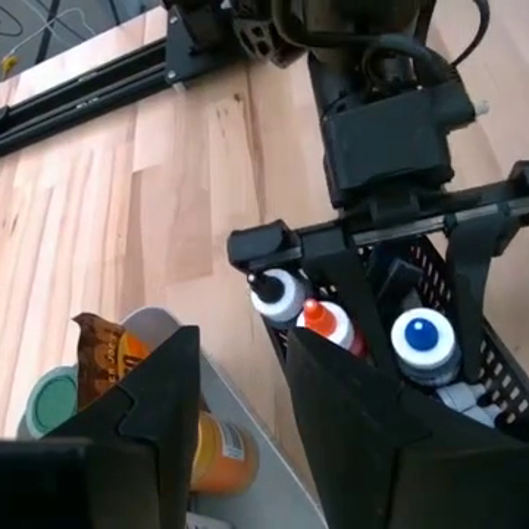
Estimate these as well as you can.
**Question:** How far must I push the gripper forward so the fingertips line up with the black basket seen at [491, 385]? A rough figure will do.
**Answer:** 4 inches.

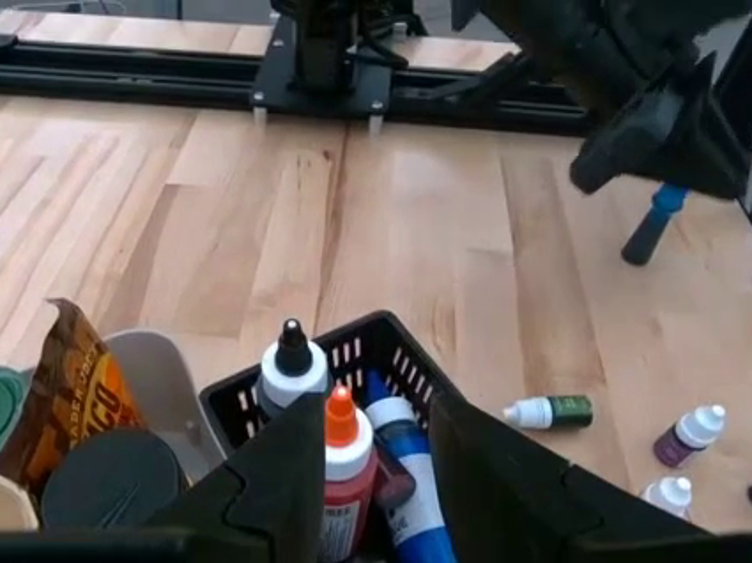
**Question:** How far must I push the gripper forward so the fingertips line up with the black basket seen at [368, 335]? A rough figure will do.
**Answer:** 8 inches.

